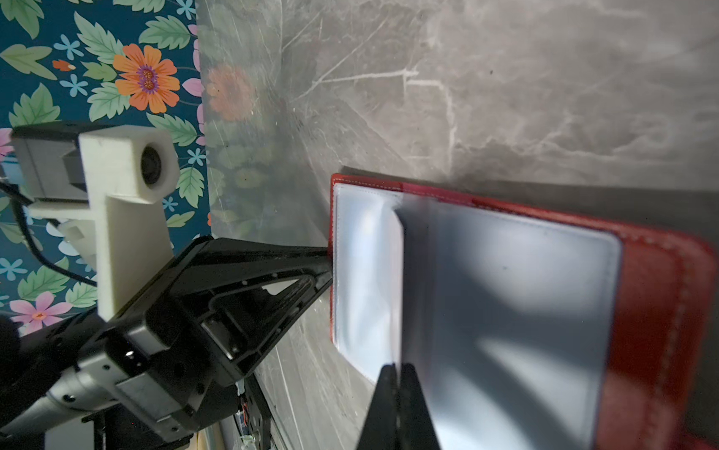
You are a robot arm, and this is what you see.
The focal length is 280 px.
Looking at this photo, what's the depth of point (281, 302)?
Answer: About 18.4 cm.
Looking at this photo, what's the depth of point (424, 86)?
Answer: About 11.3 cm.
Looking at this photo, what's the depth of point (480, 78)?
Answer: About 9.2 cm.
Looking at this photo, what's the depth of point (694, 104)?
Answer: About 5.1 cm.
